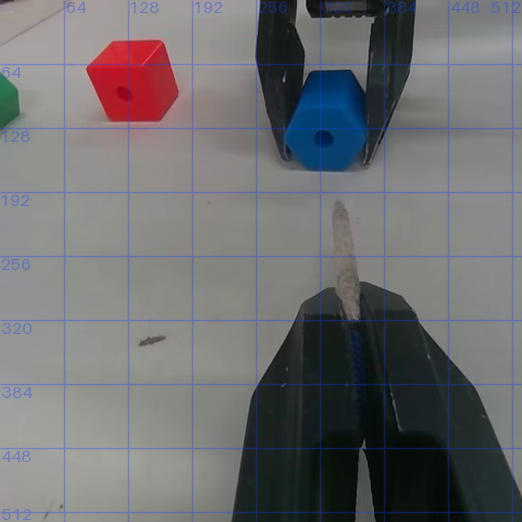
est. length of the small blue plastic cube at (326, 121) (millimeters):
40
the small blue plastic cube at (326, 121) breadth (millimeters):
28
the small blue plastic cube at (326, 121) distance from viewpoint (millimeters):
156
